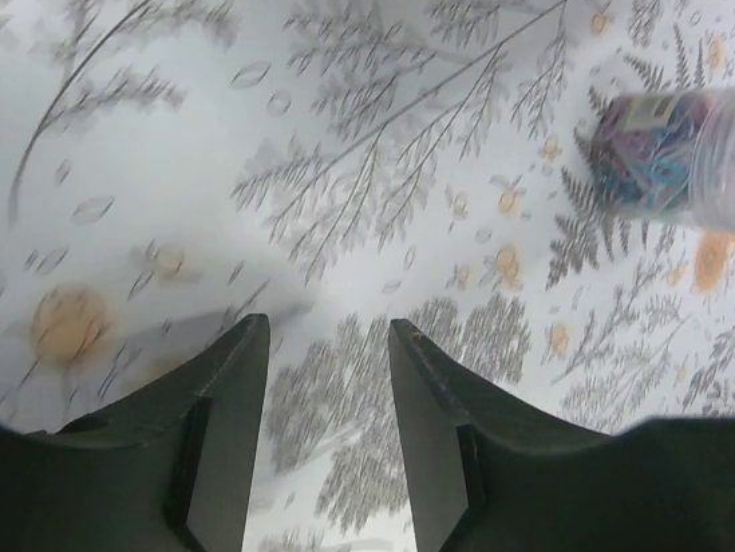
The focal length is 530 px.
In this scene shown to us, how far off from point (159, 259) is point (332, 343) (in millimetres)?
66

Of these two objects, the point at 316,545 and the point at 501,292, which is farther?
the point at 501,292

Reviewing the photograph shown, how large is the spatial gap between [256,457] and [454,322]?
0.093m

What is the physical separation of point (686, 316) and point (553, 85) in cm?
19.9

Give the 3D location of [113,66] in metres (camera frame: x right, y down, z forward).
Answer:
(-0.062, -0.051, 0.123)

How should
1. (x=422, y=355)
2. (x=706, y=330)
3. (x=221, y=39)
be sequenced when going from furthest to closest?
(x=706, y=330) > (x=221, y=39) > (x=422, y=355)

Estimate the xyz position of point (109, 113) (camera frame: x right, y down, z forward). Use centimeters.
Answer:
(-6.4, -4.0, 12.4)

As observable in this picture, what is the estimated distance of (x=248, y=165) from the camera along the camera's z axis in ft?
0.488

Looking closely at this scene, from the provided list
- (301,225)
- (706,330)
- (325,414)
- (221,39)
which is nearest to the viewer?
(221,39)

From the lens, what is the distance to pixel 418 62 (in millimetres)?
176

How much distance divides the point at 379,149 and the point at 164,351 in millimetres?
93

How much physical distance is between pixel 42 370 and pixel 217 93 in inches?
3.37

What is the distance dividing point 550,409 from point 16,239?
24.3 centimetres

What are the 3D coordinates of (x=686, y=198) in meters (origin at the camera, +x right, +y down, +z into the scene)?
(0.130, -0.032, 0.221)

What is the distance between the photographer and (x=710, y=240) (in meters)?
0.335

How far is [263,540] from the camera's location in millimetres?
181

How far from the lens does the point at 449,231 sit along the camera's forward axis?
0.660ft

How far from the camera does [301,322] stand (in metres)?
0.171

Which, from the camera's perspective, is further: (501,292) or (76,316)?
(501,292)

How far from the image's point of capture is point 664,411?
348 millimetres

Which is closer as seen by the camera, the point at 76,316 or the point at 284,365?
the point at 76,316

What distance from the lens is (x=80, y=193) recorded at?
0.408 feet

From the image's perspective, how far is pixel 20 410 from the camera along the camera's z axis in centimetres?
12.7
